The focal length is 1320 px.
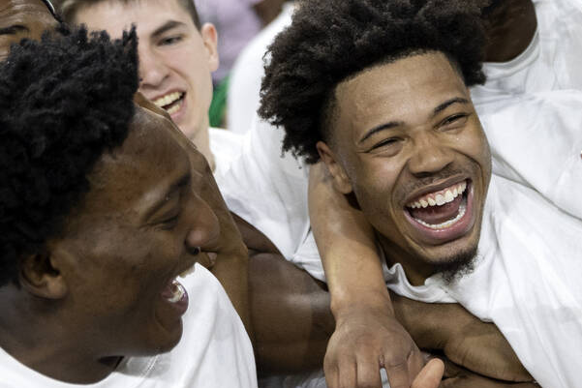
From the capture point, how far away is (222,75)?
826 centimetres

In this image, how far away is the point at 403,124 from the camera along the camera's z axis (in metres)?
3.00

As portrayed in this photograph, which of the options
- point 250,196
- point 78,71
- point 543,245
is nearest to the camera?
point 78,71

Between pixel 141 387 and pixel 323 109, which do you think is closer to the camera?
pixel 141 387

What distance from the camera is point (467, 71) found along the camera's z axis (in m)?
3.28

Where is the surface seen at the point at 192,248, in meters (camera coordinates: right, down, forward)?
(-0.19, 0.11, 2.57)

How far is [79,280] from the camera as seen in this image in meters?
2.45

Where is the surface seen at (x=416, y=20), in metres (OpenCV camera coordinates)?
(0.30, -0.41, 3.12)

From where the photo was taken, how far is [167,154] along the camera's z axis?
251 centimetres

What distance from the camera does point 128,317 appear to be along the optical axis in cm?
250

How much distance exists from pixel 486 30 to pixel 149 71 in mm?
1001

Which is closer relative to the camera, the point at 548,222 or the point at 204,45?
the point at 548,222

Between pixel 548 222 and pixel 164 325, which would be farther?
pixel 548 222

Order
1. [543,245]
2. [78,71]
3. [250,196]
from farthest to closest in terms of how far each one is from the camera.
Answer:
[250,196] → [543,245] → [78,71]

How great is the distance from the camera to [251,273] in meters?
3.36

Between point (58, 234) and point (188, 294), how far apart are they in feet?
1.56

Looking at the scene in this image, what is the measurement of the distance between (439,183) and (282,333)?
1.94 feet

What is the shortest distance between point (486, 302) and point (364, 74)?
60 centimetres

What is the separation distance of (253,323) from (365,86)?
2.16 ft

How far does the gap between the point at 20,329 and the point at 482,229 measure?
115cm

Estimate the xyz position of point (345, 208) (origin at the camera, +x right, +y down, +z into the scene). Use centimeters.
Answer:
(14, 4, 330)

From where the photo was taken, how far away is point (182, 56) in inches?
156

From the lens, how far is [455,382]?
120 inches
